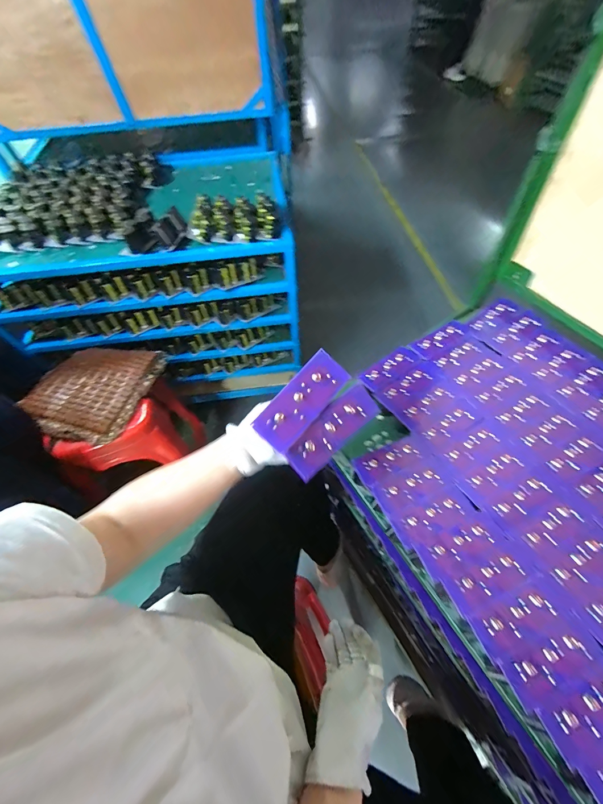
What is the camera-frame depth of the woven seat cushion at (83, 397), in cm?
88.2
